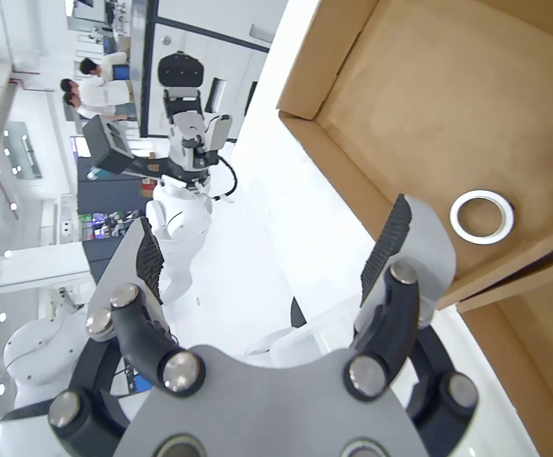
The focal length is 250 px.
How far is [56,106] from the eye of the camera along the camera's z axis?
14.550ft

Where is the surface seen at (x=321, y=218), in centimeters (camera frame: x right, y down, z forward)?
(7.1, -1.6, 41.3)

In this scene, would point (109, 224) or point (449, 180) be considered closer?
point (449, 180)

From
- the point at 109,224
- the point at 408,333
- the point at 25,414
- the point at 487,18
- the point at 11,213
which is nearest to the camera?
the point at 408,333

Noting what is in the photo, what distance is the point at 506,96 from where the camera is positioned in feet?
0.61

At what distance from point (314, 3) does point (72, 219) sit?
245.92 inches

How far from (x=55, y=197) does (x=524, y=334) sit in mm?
7067

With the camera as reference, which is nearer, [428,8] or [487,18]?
[487,18]

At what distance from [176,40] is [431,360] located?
774 millimetres

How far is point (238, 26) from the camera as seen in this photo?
59.7 centimetres

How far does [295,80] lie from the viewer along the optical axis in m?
0.32

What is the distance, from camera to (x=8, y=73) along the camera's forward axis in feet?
13.08

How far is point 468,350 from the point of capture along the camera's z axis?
0.25m

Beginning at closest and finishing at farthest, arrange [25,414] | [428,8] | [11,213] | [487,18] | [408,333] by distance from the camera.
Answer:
1. [408,333]
2. [487,18]
3. [428,8]
4. [25,414]
5. [11,213]

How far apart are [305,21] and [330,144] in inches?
8.54

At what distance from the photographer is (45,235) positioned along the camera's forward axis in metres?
4.83

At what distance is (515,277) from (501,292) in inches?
0.57

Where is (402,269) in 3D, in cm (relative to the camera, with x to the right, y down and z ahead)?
(4.1, 1.4, 8.1)

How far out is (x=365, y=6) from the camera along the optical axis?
263 millimetres

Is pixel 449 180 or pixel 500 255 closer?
pixel 500 255

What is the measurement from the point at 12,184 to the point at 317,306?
6856 millimetres

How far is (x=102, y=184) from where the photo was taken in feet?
11.64

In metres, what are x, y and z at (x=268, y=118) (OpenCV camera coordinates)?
(-0.021, -0.227, 0.493)
